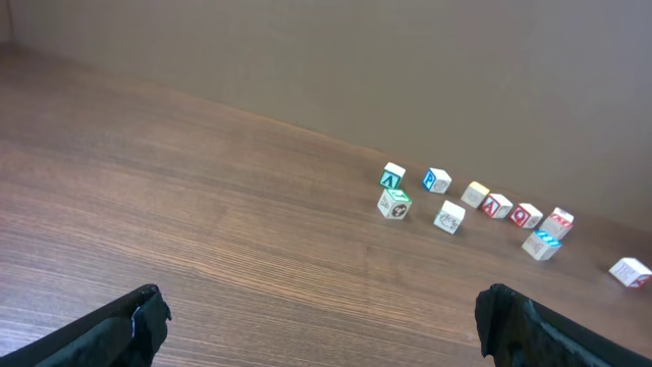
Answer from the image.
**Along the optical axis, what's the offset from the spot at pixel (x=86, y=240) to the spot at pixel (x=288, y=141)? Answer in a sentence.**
Compared with the spot at pixel (x=86, y=240), the spot at pixel (x=288, y=141) is farther from the lens by 27.4 centimetres.

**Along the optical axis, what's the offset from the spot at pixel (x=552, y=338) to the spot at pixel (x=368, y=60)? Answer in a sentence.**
Compared with the spot at pixel (x=552, y=338), the spot at pixel (x=368, y=60) is farther from the lens by 48.4 centimetres.

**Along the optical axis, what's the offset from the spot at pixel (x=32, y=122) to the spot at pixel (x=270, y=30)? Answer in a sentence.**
Compared with the spot at pixel (x=32, y=122), the spot at pixel (x=270, y=30) is farther from the lens by 14.5 centimetres.

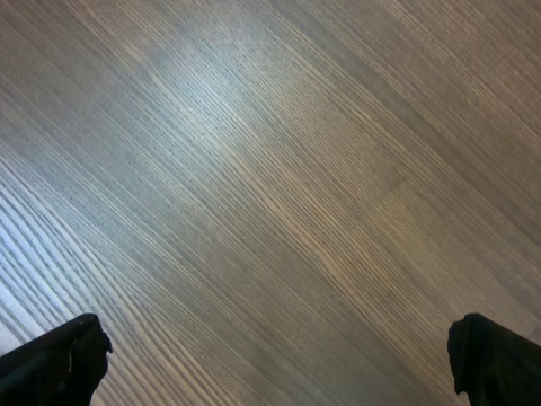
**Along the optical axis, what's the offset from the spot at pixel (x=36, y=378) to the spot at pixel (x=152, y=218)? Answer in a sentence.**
Compared with the spot at pixel (x=36, y=378), the spot at pixel (x=152, y=218) is farther from the lens by 22.2 centimetres.

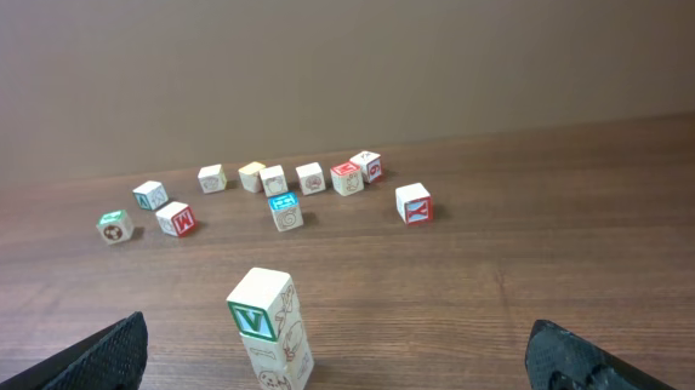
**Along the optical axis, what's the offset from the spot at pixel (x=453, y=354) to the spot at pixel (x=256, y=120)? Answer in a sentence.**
Compared with the spot at pixel (x=453, y=354), the spot at pixel (x=256, y=120) is farther from the lens by 33.9 centimetres.

